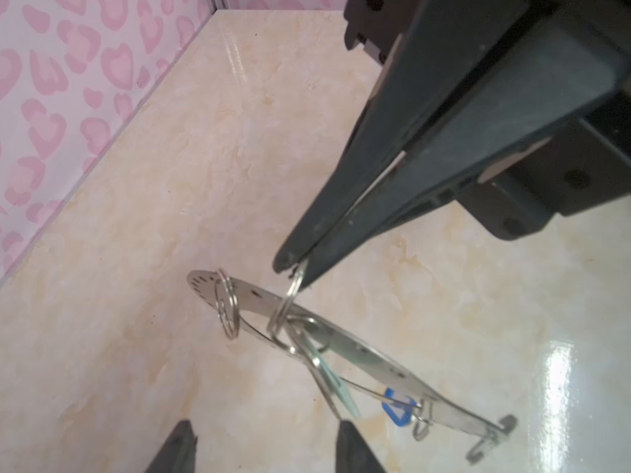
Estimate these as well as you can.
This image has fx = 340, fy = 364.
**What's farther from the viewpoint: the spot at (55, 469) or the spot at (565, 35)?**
spot at (55, 469)

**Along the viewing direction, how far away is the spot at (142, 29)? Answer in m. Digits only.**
0.604

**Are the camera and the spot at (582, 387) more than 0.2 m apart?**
yes

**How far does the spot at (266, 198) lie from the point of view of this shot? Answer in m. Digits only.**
0.457

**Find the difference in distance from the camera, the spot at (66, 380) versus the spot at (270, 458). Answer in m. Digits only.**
0.050

